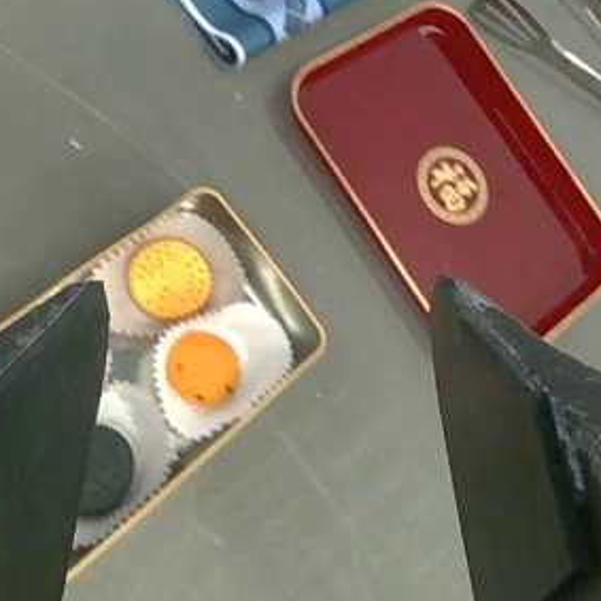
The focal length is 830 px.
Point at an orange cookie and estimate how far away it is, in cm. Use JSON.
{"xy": [170, 283], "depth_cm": 47.8}
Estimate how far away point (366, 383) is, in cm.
51.7
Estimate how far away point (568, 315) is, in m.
0.565
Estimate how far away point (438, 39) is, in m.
0.618
